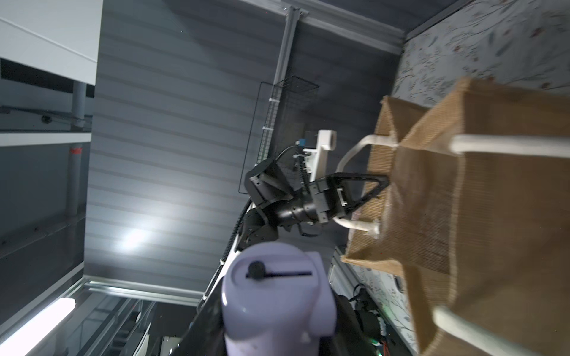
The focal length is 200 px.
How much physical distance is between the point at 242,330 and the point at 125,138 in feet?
2.52

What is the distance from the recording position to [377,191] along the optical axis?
0.29 m

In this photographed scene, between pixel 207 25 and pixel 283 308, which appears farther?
pixel 207 25

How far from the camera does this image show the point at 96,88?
1.997 ft

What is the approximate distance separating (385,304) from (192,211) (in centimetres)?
63.7

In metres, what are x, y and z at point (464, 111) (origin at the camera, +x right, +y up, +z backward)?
(0.168, 0.054, -0.179)

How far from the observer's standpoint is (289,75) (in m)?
0.68

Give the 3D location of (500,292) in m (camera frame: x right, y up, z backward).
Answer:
(0.185, -0.091, -0.166)

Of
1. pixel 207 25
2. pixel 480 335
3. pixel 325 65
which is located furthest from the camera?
pixel 325 65

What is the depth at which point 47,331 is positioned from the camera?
527mm

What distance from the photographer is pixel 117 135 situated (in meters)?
0.64

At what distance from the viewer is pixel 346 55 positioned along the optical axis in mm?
692

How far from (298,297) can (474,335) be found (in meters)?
0.17

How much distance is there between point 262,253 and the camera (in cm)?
7.5

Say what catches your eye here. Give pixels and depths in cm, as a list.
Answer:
- lavender flashlight (271, 295): 6.4 cm

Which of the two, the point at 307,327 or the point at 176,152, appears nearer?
the point at 307,327

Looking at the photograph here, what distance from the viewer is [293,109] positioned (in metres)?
0.70

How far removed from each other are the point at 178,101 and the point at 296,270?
2.294 feet
